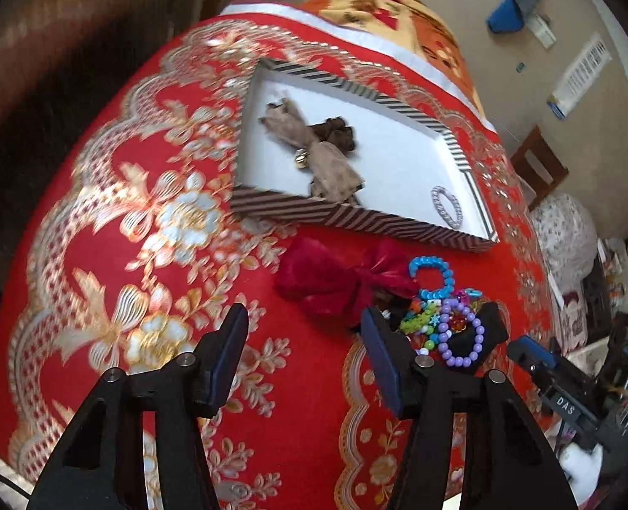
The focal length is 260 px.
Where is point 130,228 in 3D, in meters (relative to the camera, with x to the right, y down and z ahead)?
(-0.141, -0.020, 0.162)

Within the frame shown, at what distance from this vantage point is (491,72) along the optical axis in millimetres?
601

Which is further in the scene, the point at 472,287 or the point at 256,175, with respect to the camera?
the point at 472,287

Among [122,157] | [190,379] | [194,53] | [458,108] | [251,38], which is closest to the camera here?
[190,379]

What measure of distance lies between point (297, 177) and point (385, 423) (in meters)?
0.233

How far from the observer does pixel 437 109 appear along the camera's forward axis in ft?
1.432

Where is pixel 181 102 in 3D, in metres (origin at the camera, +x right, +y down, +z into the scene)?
(-0.146, -0.170, 0.227)

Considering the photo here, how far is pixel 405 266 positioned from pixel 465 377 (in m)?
0.142

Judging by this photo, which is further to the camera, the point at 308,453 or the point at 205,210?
the point at 205,210

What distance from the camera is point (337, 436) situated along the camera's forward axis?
0.161m

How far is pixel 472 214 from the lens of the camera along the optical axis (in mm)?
328

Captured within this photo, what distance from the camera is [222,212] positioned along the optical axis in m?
0.198

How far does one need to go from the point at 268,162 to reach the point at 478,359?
0.923ft

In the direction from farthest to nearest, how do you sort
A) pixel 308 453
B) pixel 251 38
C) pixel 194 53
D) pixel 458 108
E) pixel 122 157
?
pixel 458 108, pixel 251 38, pixel 194 53, pixel 122 157, pixel 308 453

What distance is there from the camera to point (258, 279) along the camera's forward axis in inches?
7.41

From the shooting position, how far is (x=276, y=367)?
0.168 meters

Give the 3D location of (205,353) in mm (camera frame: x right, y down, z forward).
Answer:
(-38, 35, 81)

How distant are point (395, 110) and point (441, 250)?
0.230 meters

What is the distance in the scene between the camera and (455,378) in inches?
2.82

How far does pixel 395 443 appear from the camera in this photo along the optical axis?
0.565 ft

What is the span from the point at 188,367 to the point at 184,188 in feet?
0.549

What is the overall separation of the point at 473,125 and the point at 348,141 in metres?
0.443
